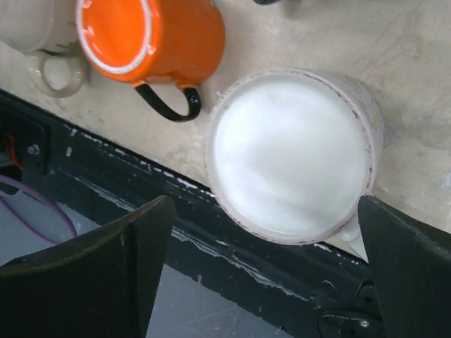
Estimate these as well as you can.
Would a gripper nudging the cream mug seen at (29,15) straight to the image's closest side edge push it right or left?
left
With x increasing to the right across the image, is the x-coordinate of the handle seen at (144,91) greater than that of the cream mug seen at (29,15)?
yes
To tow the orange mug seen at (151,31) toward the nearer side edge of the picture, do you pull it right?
no
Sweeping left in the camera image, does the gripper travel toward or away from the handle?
toward
